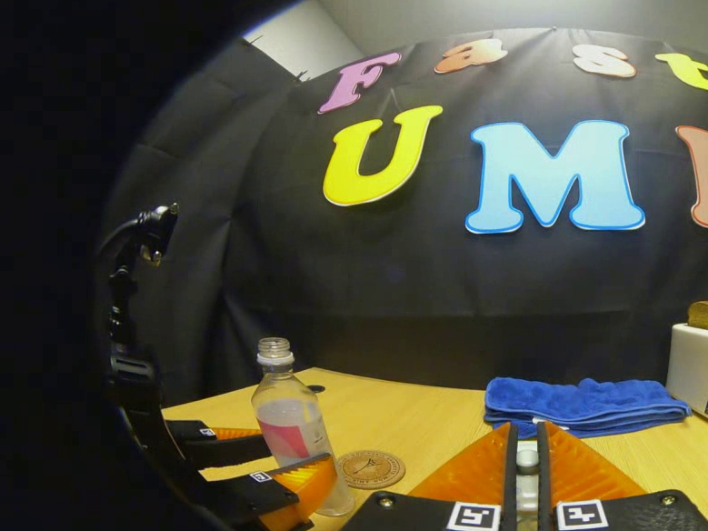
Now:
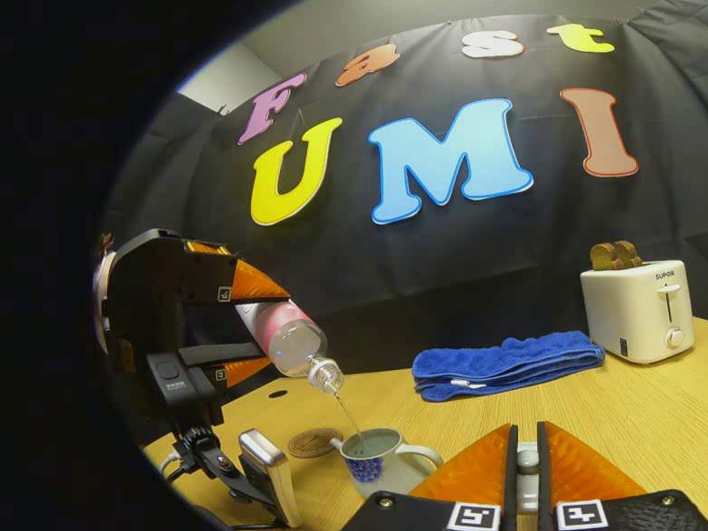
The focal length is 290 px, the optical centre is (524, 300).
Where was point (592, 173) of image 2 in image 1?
[697, 221]
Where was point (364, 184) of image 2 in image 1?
[460, 184]
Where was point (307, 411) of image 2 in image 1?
[353, 421]
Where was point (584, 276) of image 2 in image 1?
[677, 329]
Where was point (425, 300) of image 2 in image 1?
[508, 323]
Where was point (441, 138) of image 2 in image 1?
[553, 153]
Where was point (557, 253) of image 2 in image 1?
[651, 299]
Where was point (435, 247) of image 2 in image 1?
[531, 270]
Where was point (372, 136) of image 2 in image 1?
[475, 134]
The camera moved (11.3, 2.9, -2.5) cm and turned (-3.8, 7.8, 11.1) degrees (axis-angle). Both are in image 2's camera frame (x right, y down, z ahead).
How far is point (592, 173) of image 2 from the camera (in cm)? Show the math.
Match in image 1: (697, 221)
Lens distortion: too large to triangulate
Estimated depth ≈ 63.1 cm
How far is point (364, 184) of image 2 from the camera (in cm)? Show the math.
Match in image 1: (460, 184)
Lens distortion: too large to triangulate
Estimated depth ≈ 59.5 cm
